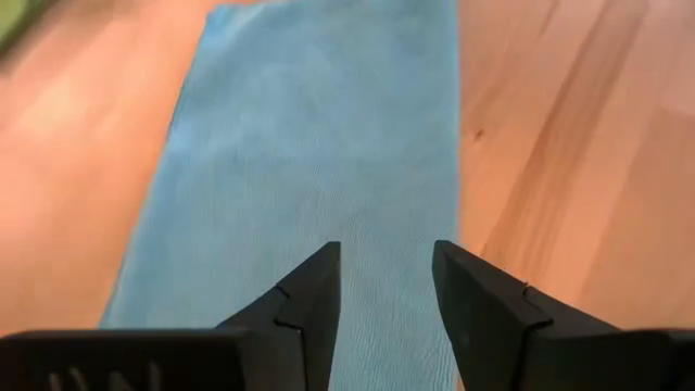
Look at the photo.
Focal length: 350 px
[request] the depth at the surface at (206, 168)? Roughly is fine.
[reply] Roughly 23cm
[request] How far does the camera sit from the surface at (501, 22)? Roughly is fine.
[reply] Roughly 24cm
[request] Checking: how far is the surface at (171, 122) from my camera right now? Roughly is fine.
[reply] Roughly 26cm
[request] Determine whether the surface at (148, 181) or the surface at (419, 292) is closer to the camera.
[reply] The surface at (419, 292)
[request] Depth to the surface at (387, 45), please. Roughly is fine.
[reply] Roughly 25cm
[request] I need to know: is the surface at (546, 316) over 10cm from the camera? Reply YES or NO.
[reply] NO
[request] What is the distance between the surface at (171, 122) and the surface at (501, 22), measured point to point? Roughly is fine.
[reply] Roughly 24cm
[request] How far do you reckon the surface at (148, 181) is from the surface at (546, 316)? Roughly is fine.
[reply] Roughly 25cm
